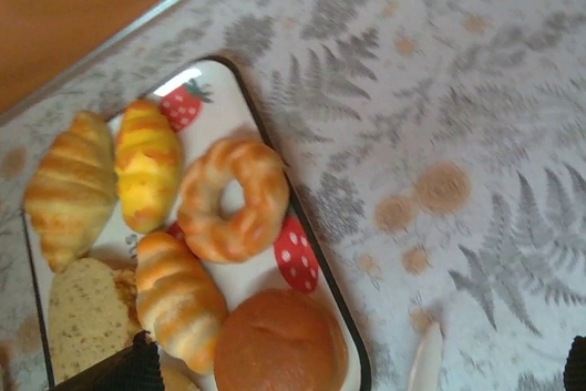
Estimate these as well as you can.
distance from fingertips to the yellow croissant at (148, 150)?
It's 34.0 centimeters.
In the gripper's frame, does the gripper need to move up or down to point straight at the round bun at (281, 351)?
To aim directly at the round bun at (281, 351), the end effector must shift, in its own frame, down.
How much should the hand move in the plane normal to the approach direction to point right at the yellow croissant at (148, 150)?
The gripper should go 18.1 centimeters to the left and 4.3 centimeters down.
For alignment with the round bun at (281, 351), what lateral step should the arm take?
It comes to 4.9 centimeters to the left.
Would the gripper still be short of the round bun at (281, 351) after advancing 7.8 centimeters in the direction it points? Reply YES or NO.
YES
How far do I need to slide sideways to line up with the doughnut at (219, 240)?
10.8 centimeters to the left, approximately.
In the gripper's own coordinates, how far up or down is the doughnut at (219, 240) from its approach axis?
The TCP, moving up or down in the gripper frame to center on the doughnut at (219, 240), needs to go 9.4 centimeters down.
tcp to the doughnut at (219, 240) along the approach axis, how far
21.7 centimeters more.
